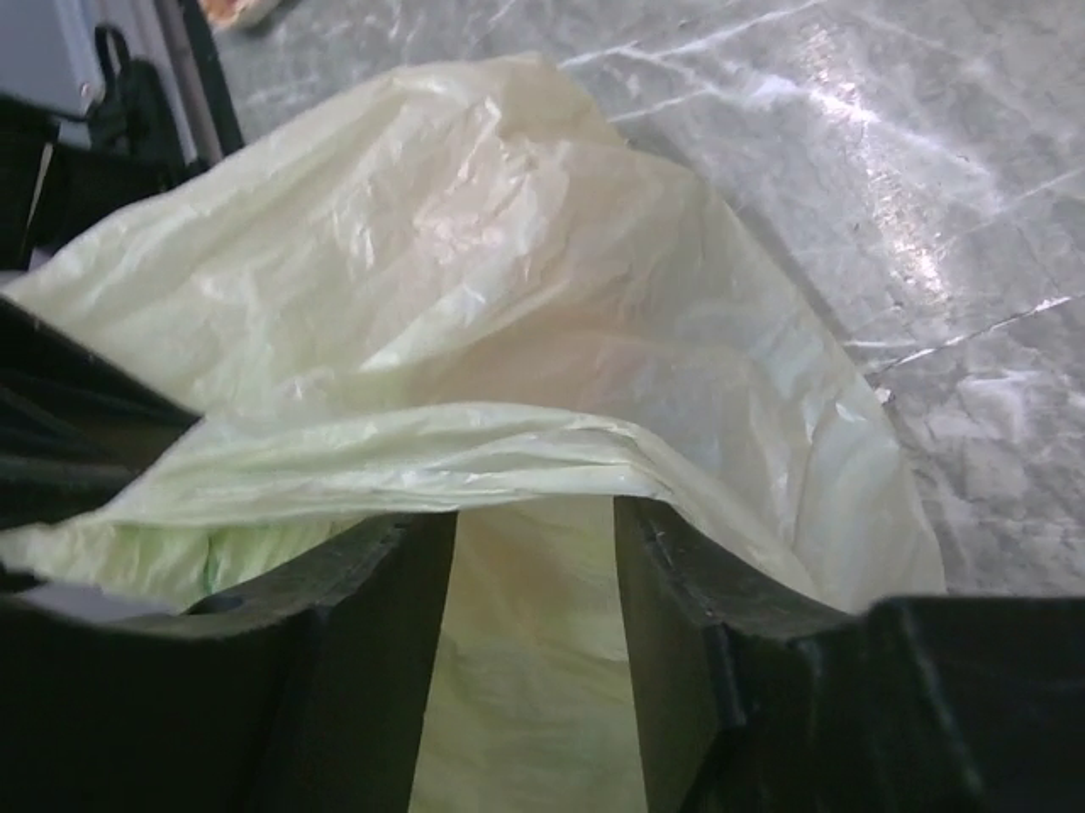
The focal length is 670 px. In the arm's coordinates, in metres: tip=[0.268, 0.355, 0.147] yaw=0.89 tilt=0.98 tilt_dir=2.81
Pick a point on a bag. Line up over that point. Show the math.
Bag: pixel (517, 249)
Spot straight below the gripper: (695, 455)
Offset right in the image ≈ -0.012 m
Offset up in the image ≈ 0.057 m
Image right, in the arm's axes = (cos(yaw), sin(yaw)) = (cos(0.89), sin(0.89)) = (0.629, 0.777)
Image up, in the arm's axes = (-sin(yaw), cos(yaw)) = (-0.777, 0.629)
Move = offset right × image right + offset up × image up = -0.012 × (0.629, 0.777) + 0.057 × (-0.777, 0.629) = (-0.052, 0.027) m
Goal = tip + move = (0.268, 0.355) + (-0.052, 0.027) = (0.216, 0.382) m
Distance to move = √((-0.052)² + 0.027²) = 0.059 m
Lined up to begin with (within 0.02 m)? 0.059 ≥ 0.02, so no
